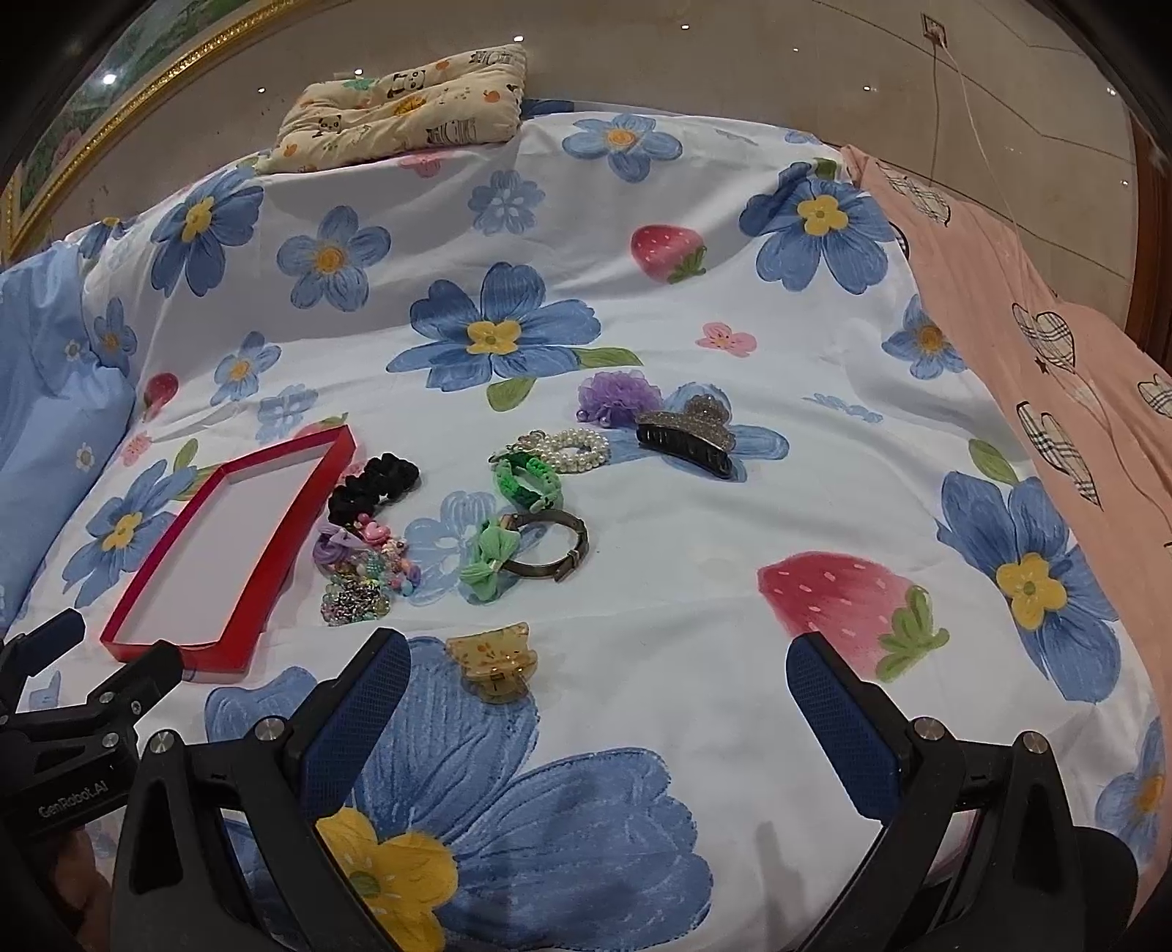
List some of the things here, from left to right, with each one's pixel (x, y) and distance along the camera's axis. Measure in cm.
purple scrunchie: [333, 543], 29.4 cm
black scrunchie: [384, 480], 34.4 cm
green bow hair tie: [495, 545], 26.7 cm
glittery hair clip: [497, 664], 20.0 cm
colorful beaded hair tie: [498, 540], 26.9 cm
green beaded bracelet: [507, 465], 35.8 cm
brown bracelet: [559, 570], 27.3 cm
pearl bracelet: [574, 450], 38.8 cm
purple scrunchie: [615, 399], 40.4 cm
glittery hair clip: [699, 435], 34.4 cm

